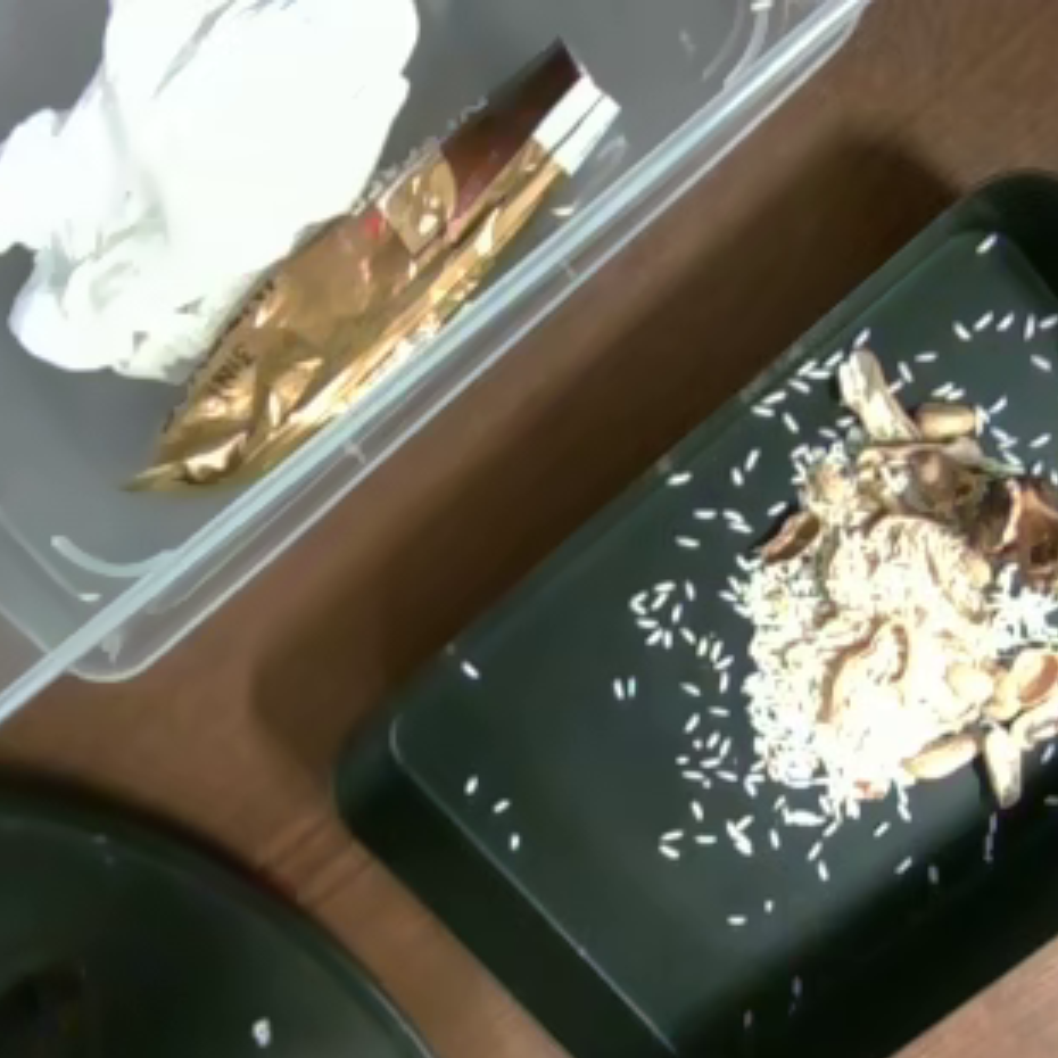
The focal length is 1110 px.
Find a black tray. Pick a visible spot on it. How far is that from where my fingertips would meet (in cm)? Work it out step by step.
Where the fingertips would meet: at (612, 1018), depth ≈ 9.5 cm
Black tray: at (728, 974), depth ≈ 38.2 cm
Ahead = object depth − fingertip depth = 38.2 − 9.5 = 28.7 cm
Right of the fingertips ≈ 3.9 cm
Down from the fingertips ≈ 9.1 cm
Distance = √(ahead² + right² + down²) = √(28.7² + 3.9² + 9.1²) = 30.4 cm
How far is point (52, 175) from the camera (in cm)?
29.2
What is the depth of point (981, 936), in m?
0.36
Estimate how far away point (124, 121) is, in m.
0.28
